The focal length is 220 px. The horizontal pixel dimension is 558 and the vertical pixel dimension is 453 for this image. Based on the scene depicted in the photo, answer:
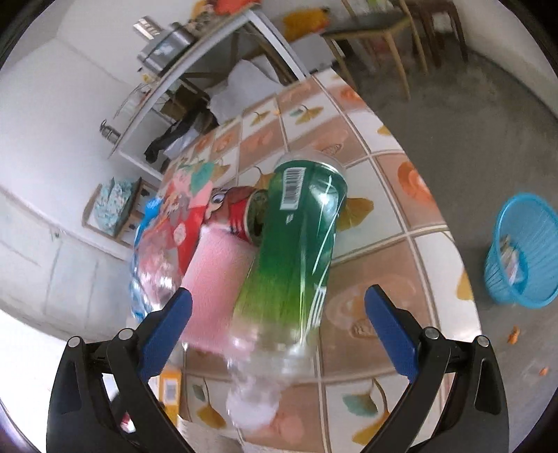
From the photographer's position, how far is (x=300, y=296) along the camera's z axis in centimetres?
13.5

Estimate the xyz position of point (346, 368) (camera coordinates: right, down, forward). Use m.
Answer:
(0.055, 0.108, 0.136)

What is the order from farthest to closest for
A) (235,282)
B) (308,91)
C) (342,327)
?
(308,91) > (235,282) > (342,327)

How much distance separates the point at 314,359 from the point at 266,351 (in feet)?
0.19

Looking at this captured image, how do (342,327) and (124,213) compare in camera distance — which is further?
(124,213)

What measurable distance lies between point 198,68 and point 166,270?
218.0 cm

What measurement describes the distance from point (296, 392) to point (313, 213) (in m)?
0.15

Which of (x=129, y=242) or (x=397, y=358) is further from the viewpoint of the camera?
(x=129, y=242)

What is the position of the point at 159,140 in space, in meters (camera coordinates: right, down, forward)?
(-0.788, -0.608, 1.213)

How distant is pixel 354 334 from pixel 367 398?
0.06 m

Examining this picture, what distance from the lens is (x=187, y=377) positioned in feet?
0.73

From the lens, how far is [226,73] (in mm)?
1395

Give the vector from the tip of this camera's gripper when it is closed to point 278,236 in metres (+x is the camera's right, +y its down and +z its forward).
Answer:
(0.000, -0.032, 0.022)

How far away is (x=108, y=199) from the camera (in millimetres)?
1256

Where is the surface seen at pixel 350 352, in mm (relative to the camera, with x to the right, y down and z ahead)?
(58, 95, 141)

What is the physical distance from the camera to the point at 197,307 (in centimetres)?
16.6

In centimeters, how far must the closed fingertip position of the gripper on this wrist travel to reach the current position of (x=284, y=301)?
1.1

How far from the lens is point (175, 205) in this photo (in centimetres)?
25.1

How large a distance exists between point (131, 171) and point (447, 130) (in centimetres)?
228.0

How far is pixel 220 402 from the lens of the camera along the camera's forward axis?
17.8 centimetres

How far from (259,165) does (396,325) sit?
11.86 inches

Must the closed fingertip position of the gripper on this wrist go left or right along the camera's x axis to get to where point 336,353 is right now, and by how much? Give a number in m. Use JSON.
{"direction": "right", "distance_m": 0.047}

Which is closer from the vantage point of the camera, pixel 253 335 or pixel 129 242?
pixel 253 335

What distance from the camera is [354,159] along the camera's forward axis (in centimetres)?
22.2

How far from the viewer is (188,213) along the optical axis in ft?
0.74

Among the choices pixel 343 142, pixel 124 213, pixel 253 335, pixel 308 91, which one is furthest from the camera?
pixel 124 213

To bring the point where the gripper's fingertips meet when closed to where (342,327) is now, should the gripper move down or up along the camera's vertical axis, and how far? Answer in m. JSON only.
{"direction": "down", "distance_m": 0.042}
